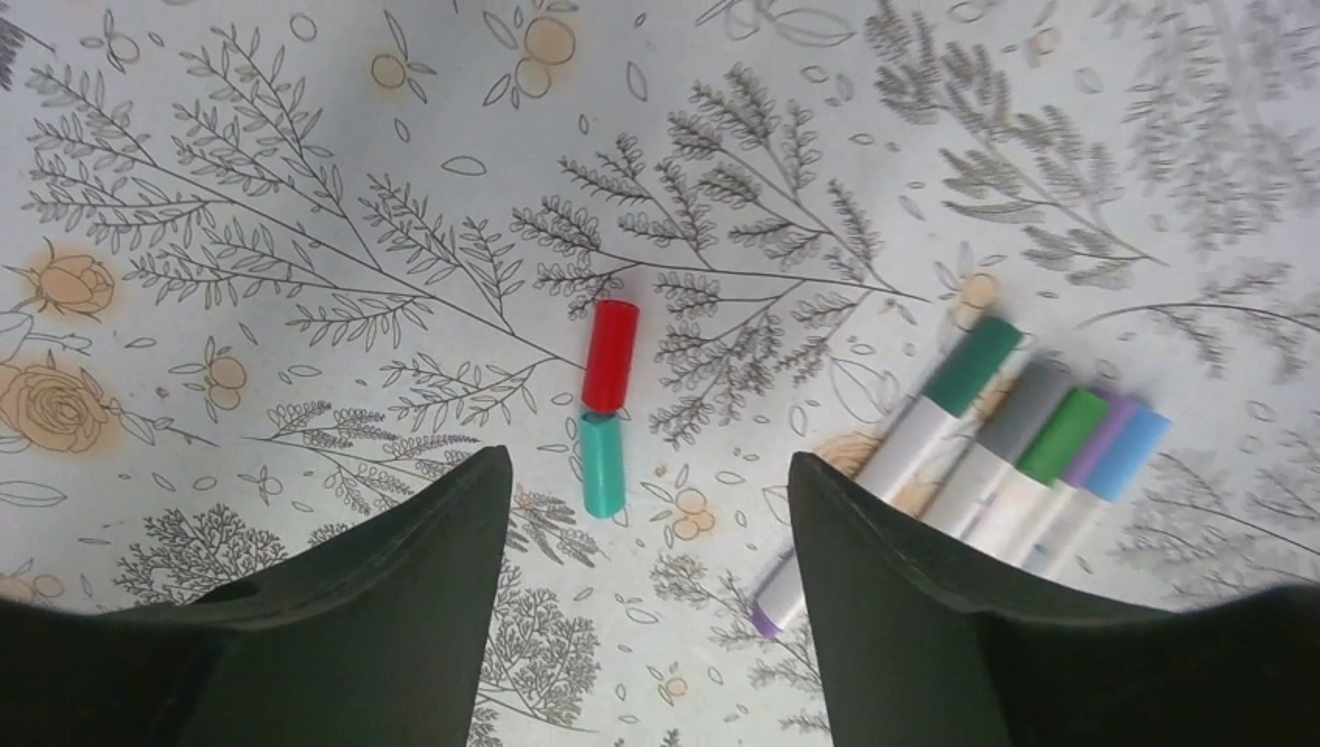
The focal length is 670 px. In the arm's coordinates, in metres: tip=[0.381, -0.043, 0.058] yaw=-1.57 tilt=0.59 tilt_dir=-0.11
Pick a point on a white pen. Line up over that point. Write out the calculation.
White pen: at (928, 424)
Going straight down, the gripper lands at: (643, 393)
Error right in the picture ≈ 0.084 m
Error up in the picture ≈ -0.008 m
Picture right, in the arm's axes = (cos(yaw), sin(yaw)) = (cos(-1.57), sin(-1.57)) = (0.001, -1.000)
Picture up, in the arm's axes = (-sin(yaw), cos(yaw)) = (1.000, 0.001)
Move = error right * picture right + error up * picture up = 0.084 * (0.001, -1.000) + (-0.008) * (1.000, 0.001) = (-0.008, -0.084) m
Target = tip + move = (0.381, -0.043) + (-0.008, -0.084) = (0.373, -0.127) m
Length of the move = sqrt((-0.008)^2 + (-0.084)^2) = 0.084 m
Lined up to begin with (within 0.02 m)? 0.084 >= 0.02, so no
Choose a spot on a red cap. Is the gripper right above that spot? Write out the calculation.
Red cap: at (617, 312)
Going straight down, the gripper lands at: (643, 393)
Error right in the picture ≈ -0.007 m
Error up in the picture ≈ 0.026 m
Picture right, in the arm's axes = (cos(yaw), sin(yaw)) = (cos(-1.57), sin(-1.57)) = (0.001, -1.000)
Picture up, in the arm's axes = (-sin(yaw), cos(yaw)) = (1.000, 0.001)
Move = error right * picture right + error up * picture up = -0.007 * (0.001, -1.000) + 0.026 * (1.000, 0.001) = (0.026, 0.007) m
Target = tip + move = (0.381, -0.043) + (0.026, 0.007) = (0.407, -0.036) m
Length of the move = sqrt(0.026^2 + 0.007^2) = 0.027 m
Lined up (within 0.02 m)? 0.027 >= 0.02, so no
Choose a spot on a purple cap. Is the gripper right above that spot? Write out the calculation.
Purple cap: at (1124, 408)
Going straight down, the gripper lands at: (643, 393)
Error right in the picture ≈ 0.144 m
Error up in the picture ≈ -0.004 m
Picture right, in the arm's axes = (cos(yaw), sin(yaw)) = (cos(-1.57), sin(-1.57)) = (0.001, -1.000)
Picture up, in the arm's axes = (-sin(yaw), cos(yaw)) = (1.000, 0.001)
Move = error right * picture right + error up * picture up = 0.144 * (0.001, -1.000) + (-0.004) * (1.000, 0.001) = (-0.004, -0.144) m
Target = tip + move = (0.381, -0.043) + (-0.004, -0.144) = (0.377, -0.187) m
Length of the move = sqrt((-0.004)^2 + (-0.144)^2) = 0.144 m
Lined up (within 0.02 m)? 0.144 >= 0.02, so no
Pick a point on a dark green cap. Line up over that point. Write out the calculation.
Dark green cap: at (1084, 408)
Going straight down, the gripper lands at: (643, 393)
Error right in the picture ≈ 0.130 m
Error up in the picture ≈ -0.003 m
Picture right, in the arm's axes = (cos(yaw), sin(yaw)) = (cos(-1.57), sin(-1.57)) = (0.001, -1.000)
Picture up, in the arm's axes = (-sin(yaw), cos(yaw)) = (1.000, 0.001)
Move = error right * picture right + error up * picture up = 0.130 * (0.001, -1.000) + (-0.003) * (1.000, 0.001) = (-0.003, -0.130) m
Target = tip + move = (0.381, -0.043) + (-0.003, -0.130) = (0.378, -0.173) m
Length of the move = sqrt((-0.003)^2 + (-0.130)^2) = 0.130 m
Lined up to begin with (within 0.02 m)? 0.130 >= 0.02, so no
